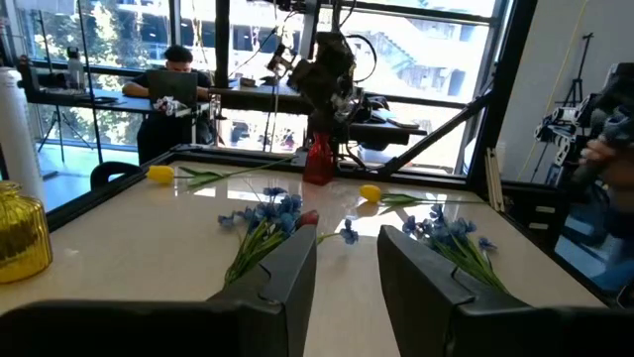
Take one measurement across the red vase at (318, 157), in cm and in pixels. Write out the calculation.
Physical span: about 6.0 cm
Opposite edges: (307, 155), (333, 161)
Apparent span = sqrt((333 - 307)^2 + (161 - 155)^2) = 27 px
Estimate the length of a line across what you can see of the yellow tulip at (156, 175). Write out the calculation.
Physical span: about 5.0 cm
Opposite edges: (147, 175), (173, 175)
Apparent span = 173 - 147 = 26 px
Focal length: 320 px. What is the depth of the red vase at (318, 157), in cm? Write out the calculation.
Depth = focal length * physical span / apparent span = 320 * 6.0 / 27 = 71.1 cm
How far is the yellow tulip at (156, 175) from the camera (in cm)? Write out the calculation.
Depth = focal length * physical span / apparent span = 320 * 5.0 / 26 = 61.5 cm
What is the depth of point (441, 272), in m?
0.071
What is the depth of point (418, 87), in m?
3.399
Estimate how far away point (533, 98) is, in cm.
308.5
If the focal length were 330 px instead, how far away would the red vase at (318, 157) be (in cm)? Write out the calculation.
Depth = focal length * physical span / apparent span = 330 * 6.0 / 27 = 73.3 cm
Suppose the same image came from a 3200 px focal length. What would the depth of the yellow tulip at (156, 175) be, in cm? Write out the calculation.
Depth = focal length * physical span / apparent span = 3200 * 5.0 / 26 = 615.4 cm
